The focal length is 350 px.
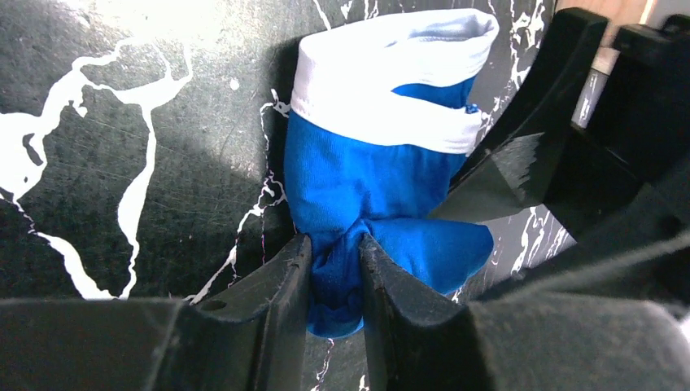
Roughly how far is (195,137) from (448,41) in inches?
4.20

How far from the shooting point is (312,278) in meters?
0.134

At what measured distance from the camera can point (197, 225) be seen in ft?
0.385

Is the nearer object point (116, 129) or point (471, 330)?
point (471, 330)

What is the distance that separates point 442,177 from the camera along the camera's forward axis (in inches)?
6.20

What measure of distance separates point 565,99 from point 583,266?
7.6cm

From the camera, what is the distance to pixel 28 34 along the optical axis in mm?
77

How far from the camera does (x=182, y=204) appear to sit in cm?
11.2

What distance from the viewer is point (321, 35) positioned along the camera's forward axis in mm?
119

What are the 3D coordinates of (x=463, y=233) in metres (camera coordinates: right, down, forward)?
(0.056, 0.015, 0.157)

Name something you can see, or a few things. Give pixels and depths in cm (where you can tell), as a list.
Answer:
- fabric [335,281]: 13.3 cm
- white band [390,73]

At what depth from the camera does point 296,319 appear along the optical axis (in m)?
0.102

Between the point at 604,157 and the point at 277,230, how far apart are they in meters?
0.146

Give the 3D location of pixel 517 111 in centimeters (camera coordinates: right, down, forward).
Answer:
(8.2, -4.0, 16.1)

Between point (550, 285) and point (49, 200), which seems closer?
point (49, 200)

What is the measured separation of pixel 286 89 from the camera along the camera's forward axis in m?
0.123

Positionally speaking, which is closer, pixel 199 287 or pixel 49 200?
pixel 49 200

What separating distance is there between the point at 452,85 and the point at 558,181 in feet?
0.287
